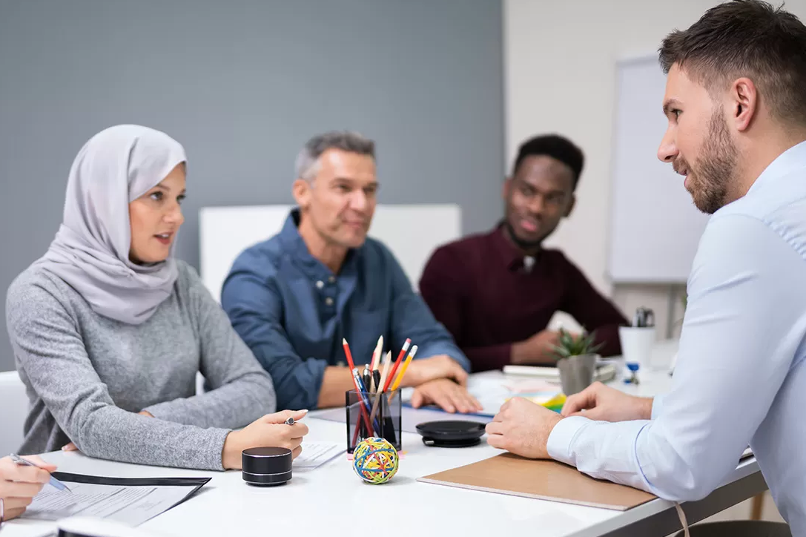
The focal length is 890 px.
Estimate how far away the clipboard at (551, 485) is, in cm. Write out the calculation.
Edges: (451, 468), (655, 498)
Actual size ≈ 31.2 cm
Apparent size = √((655 − 451)² + (498 − 468)²) = 206 px
Depth = focal length × actual size ÷ apparent size = 890 × 31.2 ÷ 206 = 134.8 cm
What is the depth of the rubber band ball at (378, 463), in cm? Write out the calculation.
Edges: (375, 436), (375, 484)
Actual size ≈ 7.3 cm
Apparent size = 484 − 436 = 48 px
Depth = focal length × actual size ÷ apparent size = 890 × 7.3 ÷ 48 = 135.4 cm
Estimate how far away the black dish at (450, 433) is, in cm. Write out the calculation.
Edges: (416, 430), (484, 430)
Actual size ≈ 12.5 cm
Apparent size = 484 − 416 = 68 px
Depth = focal length × actual size ÷ apparent size = 890 × 12.5 ÷ 68 = 163.6 cm
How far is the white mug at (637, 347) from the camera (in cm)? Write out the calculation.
Edges: (641, 327), (642, 368)
Actual size ≈ 11.5 cm
Apparent size = √((642 − 641)² + (368 − 327)²) = 41 px
Depth = focal length × actual size ÷ apparent size = 890 × 11.5 ÷ 41 = 249.6 cm
